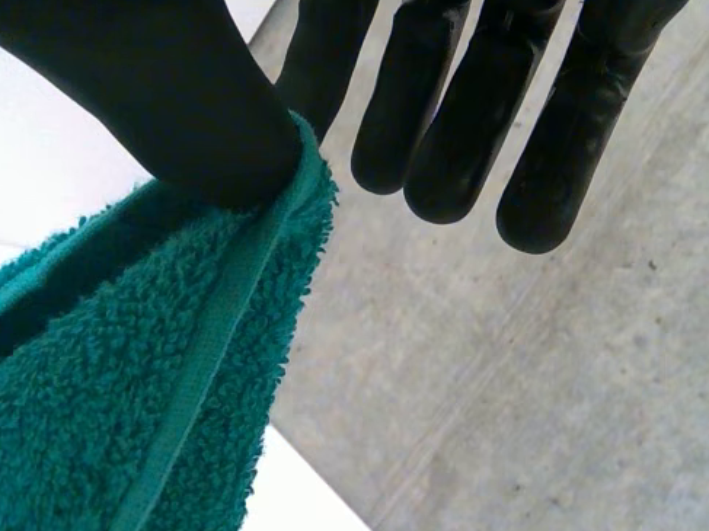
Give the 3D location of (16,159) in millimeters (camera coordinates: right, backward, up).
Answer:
(-420, -704, 132)

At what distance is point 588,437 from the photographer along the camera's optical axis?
0.593m

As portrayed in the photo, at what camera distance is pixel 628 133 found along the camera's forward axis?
613mm

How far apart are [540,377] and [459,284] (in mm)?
137

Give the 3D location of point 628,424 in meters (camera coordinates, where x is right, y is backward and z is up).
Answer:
(0.274, -0.578, -0.159)

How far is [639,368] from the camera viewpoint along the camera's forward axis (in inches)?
22.82

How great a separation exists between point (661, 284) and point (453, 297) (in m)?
0.219

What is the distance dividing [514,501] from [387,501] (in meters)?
0.147

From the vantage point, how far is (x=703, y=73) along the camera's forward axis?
587 mm

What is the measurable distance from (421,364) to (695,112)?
40.3cm

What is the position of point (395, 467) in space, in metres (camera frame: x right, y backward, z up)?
(0.048, -0.681, -0.236)

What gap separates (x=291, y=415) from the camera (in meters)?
0.751

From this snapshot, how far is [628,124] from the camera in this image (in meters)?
0.614

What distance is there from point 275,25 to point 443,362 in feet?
1.897

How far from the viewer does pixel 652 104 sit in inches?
23.85

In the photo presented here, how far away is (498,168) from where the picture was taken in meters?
0.673

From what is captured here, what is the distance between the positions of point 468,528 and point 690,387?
27.4cm

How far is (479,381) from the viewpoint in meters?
0.650
